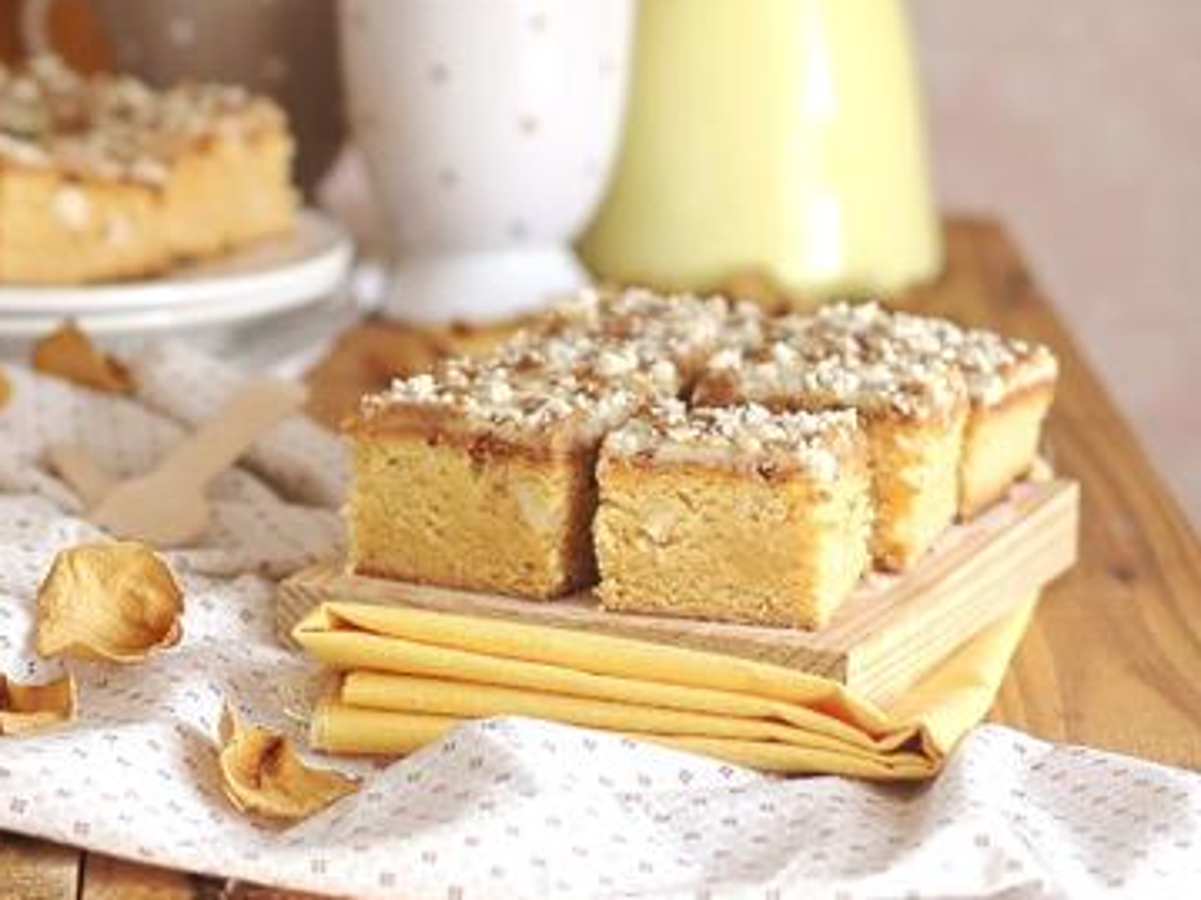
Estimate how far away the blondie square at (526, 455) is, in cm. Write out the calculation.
Opposite edges: (367, 395), (673, 395)
Physical span ≈ 7.2 cm
Span in pixels = 673 − 367 = 306 px
Focal length ≈ 5060 px
Depth = focal length × physical span ÷ span in pixels = 5060 × 7.2 ÷ 306 = 119.1 cm
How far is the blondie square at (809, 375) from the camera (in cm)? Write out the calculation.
Opposite edges: (745, 322), (957, 522)
Physical span ≈ 7.0 cm
Span in pixels = √((957 − 745)² + (522 − 322)²) = 291 px
Depth = focal length × physical span ÷ span in pixels = 5060 × 7.0 ÷ 291 = 121.7 cm
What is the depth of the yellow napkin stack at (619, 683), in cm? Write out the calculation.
Opposite edges: (321, 687), (995, 697)
Physical span ≈ 15.6 cm
Span in pixels = √((995 − 321)² + (697 − 687)²) = 674 px
Depth = focal length × physical span ÷ span in pixels = 5060 × 15.6 ÷ 674 = 117.1 cm
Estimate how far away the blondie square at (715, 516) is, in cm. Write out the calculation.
Opposite edges: (593, 516), (872, 516)
Physical span ≈ 6.5 cm
Span in pixels = 872 − 593 = 279 px
Depth = focal length × physical span ÷ span in pixels = 5060 × 6.5 ÷ 279 = 117.9 cm
